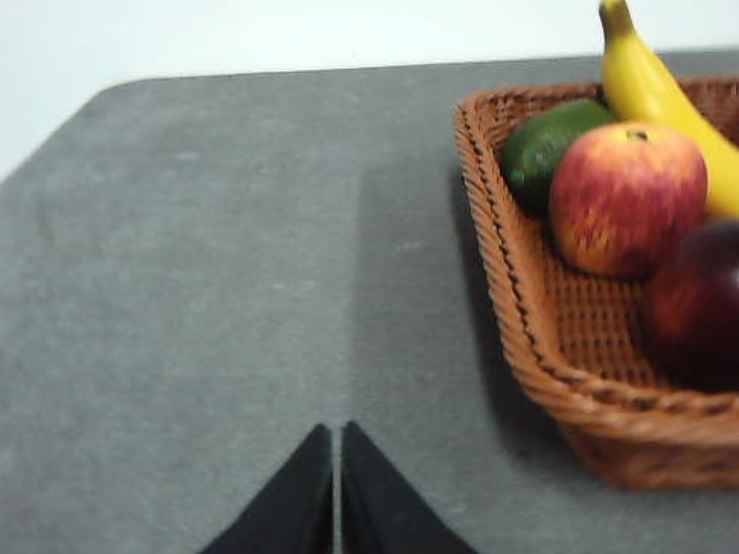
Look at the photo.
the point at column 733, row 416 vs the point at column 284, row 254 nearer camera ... The point at column 733, row 416.
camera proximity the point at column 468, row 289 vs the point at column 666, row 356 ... The point at column 666, row 356.
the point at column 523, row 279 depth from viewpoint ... 26 cm.
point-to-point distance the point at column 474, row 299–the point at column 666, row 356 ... 10 cm.
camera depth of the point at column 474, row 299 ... 36 cm.
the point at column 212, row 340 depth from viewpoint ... 33 cm.
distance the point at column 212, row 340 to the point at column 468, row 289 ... 13 cm.
